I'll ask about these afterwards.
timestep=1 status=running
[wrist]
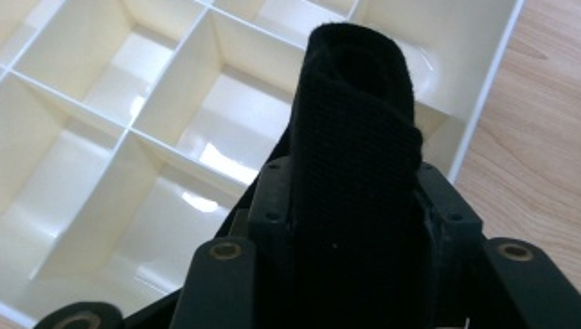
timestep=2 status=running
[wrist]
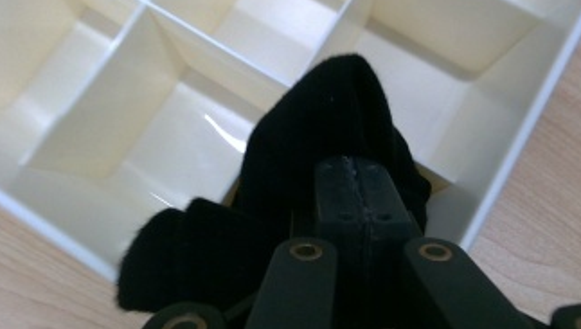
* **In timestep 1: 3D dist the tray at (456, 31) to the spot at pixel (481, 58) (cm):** 4.5
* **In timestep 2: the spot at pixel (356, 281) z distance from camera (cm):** 7.6
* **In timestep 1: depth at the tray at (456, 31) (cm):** 19.2
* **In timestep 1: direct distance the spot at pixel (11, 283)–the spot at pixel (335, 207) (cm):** 12.2
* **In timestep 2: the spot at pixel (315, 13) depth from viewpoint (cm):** 17.7
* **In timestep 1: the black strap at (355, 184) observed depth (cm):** 6.8
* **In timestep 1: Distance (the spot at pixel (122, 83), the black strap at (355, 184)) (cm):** 18.3
